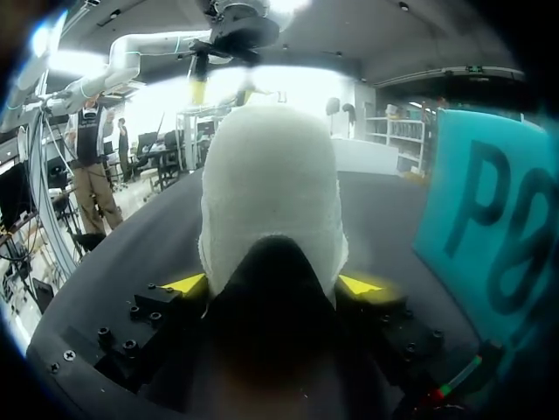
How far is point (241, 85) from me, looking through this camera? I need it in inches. 10.7 in.
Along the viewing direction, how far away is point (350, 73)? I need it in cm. 374.2 cm.
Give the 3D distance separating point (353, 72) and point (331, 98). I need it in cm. 121.3 cm.
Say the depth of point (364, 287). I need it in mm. 87 mm.
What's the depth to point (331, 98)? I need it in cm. 403.2 cm.
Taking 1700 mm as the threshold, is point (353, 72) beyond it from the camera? Yes.
